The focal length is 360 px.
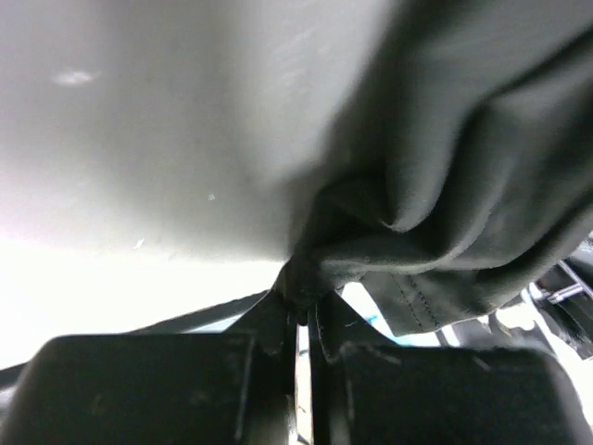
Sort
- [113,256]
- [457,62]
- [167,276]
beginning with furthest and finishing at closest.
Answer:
[167,276]
[113,256]
[457,62]

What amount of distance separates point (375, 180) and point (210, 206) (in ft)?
0.141

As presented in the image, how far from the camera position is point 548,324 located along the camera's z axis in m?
0.392

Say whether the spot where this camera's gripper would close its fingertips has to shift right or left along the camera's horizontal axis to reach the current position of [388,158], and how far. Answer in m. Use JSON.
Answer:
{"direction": "right", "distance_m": 0.019}

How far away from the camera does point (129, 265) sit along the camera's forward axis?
3.75 inches

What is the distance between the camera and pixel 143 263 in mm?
97

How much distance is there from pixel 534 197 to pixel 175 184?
0.090 meters

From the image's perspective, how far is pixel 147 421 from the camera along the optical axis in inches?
1.16

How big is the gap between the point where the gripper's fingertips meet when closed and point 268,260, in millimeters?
20

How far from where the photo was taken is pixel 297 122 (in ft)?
0.218

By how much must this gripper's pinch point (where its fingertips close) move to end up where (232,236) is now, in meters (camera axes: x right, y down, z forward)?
(-0.021, -0.015, -0.046)

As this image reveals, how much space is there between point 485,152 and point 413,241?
1.16 inches

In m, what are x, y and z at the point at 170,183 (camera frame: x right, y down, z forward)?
(-0.025, -0.008, 0.068)

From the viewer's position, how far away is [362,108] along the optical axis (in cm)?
7.0

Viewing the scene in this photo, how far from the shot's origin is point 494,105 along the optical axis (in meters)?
0.073

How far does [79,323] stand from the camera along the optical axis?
122 mm

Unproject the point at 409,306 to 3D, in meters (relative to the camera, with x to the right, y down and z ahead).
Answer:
(0.040, 0.031, 0.134)

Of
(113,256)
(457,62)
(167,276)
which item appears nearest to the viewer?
(457,62)

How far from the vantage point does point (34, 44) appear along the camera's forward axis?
1.45 inches

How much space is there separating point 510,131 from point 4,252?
4.11 inches

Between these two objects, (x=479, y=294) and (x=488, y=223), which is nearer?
(x=488, y=223)

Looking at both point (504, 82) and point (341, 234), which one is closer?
point (504, 82)

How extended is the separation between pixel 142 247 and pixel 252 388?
0.062 m

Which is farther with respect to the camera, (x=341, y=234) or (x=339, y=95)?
(x=341, y=234)

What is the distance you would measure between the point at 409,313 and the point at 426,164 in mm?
73

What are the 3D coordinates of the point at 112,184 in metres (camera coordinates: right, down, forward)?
(-0.033, -0.007, 0.062)
